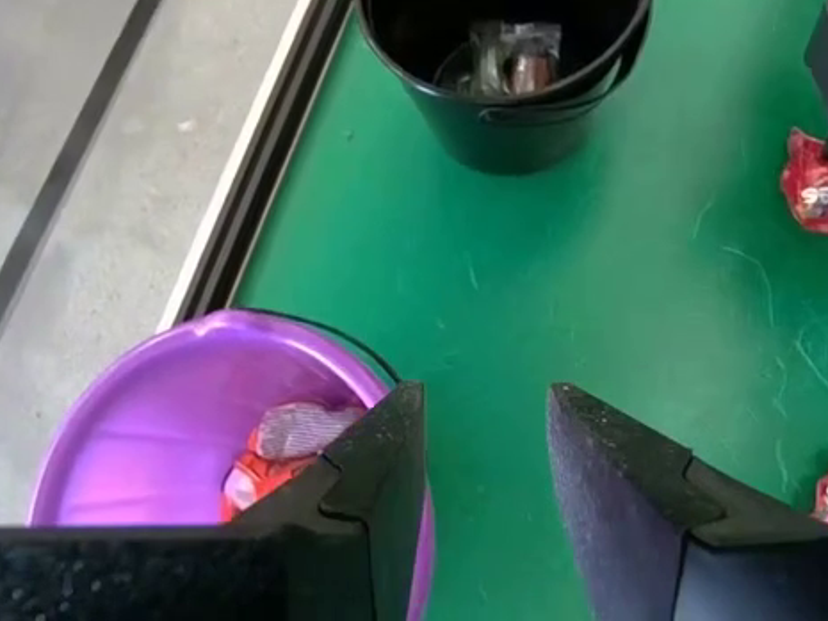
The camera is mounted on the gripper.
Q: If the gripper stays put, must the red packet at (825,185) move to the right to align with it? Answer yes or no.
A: no
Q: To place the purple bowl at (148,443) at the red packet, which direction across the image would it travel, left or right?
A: right
